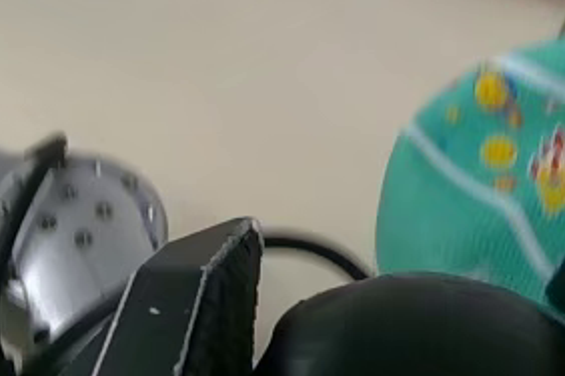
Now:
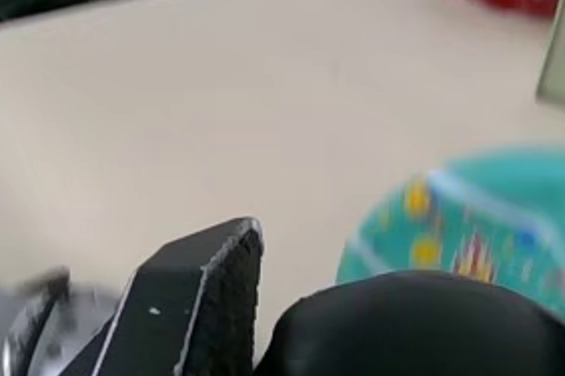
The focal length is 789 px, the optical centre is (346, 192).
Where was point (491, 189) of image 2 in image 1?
out of view
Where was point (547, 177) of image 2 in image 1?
out of view
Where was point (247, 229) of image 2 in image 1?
on the gripper
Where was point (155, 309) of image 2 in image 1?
on the gripper
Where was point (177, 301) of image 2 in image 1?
on the gripper
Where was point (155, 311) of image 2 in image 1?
on the gripper
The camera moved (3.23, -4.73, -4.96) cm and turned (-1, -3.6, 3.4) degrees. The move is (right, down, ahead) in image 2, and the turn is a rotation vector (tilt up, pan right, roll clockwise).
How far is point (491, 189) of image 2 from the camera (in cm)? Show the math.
Same point in image 1: out of view, so can't triangulate
Depth by eye: about 31.4 cm
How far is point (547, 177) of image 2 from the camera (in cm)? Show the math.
Same point in image 1: out of view, so can't triangulate
Depth by eye: about 29.9 cm
